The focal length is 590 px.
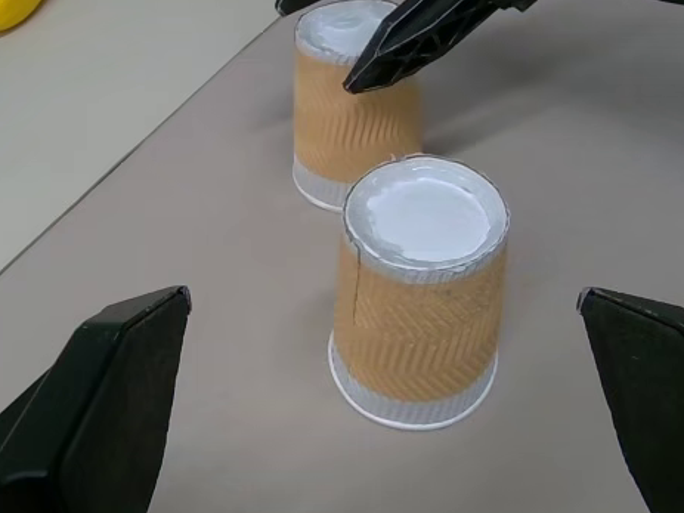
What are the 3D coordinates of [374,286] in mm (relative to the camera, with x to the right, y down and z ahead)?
(11, 10, 192)

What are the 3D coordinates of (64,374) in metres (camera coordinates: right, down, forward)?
(-0.033, 0.014, 0.068)

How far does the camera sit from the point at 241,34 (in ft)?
1.45

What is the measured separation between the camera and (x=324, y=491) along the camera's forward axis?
0.21 meters

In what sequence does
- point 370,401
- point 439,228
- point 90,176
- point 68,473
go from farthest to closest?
point 90,176
point 370,401
point 439,228
point 68,473

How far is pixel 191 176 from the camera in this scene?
33.6cm

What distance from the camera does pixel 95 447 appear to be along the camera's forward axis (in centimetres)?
6.4

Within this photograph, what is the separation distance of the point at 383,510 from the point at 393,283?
85 mm

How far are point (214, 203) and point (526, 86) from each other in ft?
0.68

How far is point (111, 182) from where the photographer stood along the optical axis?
336 millimetres

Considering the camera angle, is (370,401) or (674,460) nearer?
(674,460)

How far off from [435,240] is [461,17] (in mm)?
116

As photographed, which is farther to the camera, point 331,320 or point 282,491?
point 331,320

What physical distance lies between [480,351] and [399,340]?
0.118 ft

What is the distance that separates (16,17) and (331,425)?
1.411 feet

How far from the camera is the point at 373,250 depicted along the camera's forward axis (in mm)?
186

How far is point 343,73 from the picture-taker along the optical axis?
26.8 centimetres

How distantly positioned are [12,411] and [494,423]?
0.19 meters

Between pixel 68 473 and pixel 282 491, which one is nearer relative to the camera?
pixel 68 473

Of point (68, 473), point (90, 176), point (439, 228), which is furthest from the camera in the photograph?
point (90, 176)

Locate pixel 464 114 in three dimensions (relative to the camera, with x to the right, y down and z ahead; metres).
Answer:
(0.074, -0.086, 0.357)

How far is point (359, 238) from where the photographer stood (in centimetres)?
18.9

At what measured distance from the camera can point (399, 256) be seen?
0.18 metres
